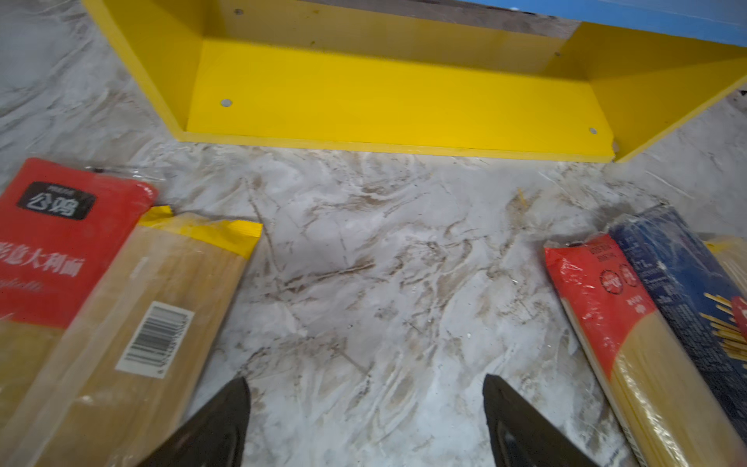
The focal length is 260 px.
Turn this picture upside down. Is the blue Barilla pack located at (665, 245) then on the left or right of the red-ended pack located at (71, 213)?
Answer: Left
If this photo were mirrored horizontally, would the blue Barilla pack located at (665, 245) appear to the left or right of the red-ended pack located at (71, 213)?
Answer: Left
